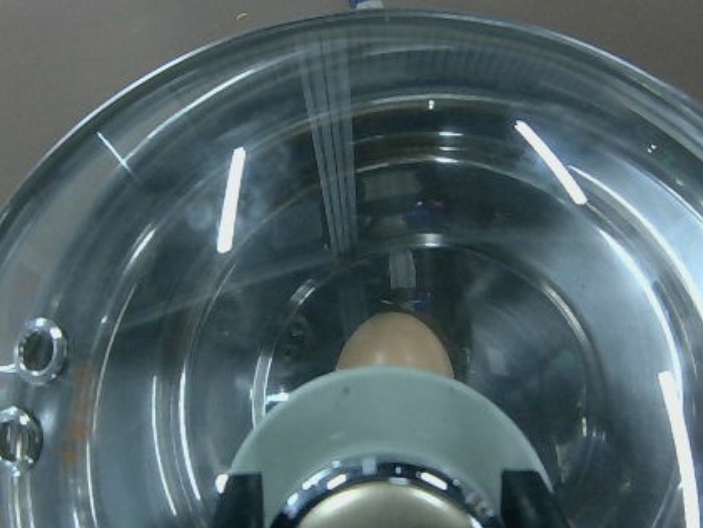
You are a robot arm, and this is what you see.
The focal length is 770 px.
Input: Is the spot at pixel (566, 266) more in the foreground than the spot at pixel (69, 4)?
a) Yes
b) No
Output: a)
Input: Give me the depth of the spot at pixel (576, 66).
a) 39 cm
b) 76 cm
c) 150 cm
d) 20 cm
Output: d)
Input: Compute the depth of the spot at pixel (500, 485) in camera coordinates.
a) 15 cm
b) 28 cm
Output: a)
Input: distance camera the spot at pixel (374, 450)
a) 7 cm
b) 3 cm
c) 15 cm
d) 2 cm
Output: c)
Input: what is distance of the spot at pixel (660, 234) to the camera
a) 33 cm
b) 48 cm
c) 22 cm
d) 15 cm
Output: c)
Input: The spot at pixel (147, 336) is how far from the camera?
a) 12 cm
b) 25 cm
c) 53 cm
Output: b)
Input: How far off is the spot at pixel (147, 336) from the spot at pixel (374, 450)?
a) 57 cm
b) 13 cm
c) 27 cm
d) 6 cm
Output: b)
